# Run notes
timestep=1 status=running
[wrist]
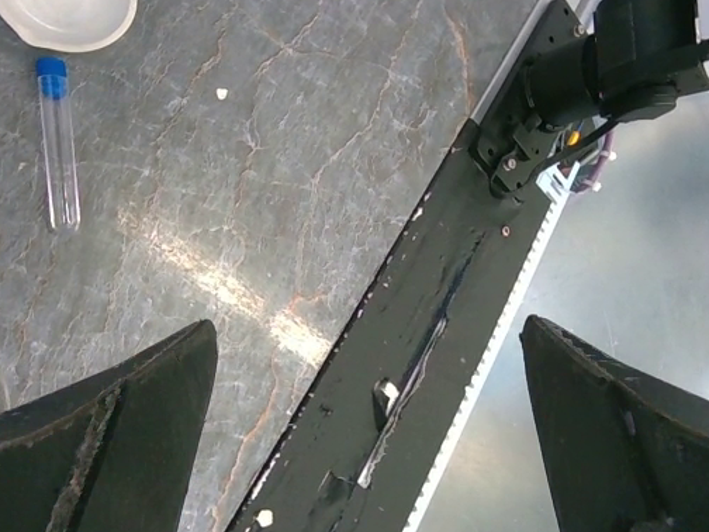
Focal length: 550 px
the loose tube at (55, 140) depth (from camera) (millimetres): 273
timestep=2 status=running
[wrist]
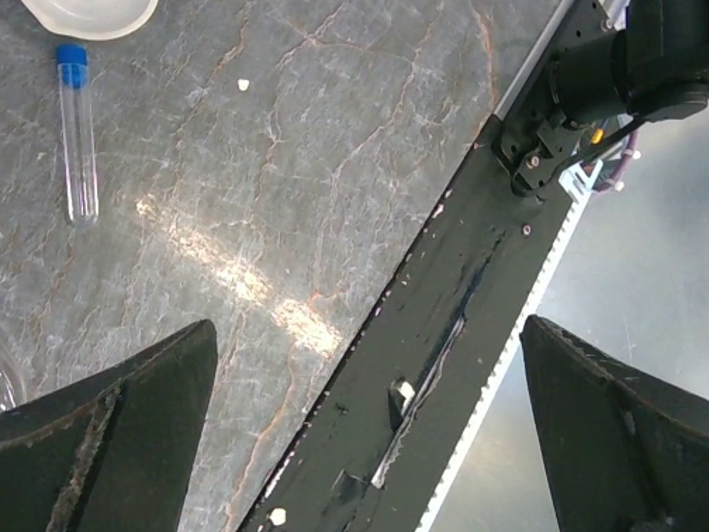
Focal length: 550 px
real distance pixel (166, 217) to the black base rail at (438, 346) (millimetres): 202
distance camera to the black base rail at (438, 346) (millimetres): 389
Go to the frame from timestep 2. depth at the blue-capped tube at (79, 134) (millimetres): 268
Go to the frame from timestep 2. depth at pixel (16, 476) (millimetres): 69
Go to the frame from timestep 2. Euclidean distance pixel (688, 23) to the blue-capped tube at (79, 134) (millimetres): 361
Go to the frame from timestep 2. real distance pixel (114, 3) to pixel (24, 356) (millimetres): 171
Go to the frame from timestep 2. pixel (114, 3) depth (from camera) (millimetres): 264
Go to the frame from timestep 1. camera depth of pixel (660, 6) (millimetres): 344
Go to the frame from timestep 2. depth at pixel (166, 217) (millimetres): 293
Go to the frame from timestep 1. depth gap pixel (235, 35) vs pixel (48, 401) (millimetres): 238
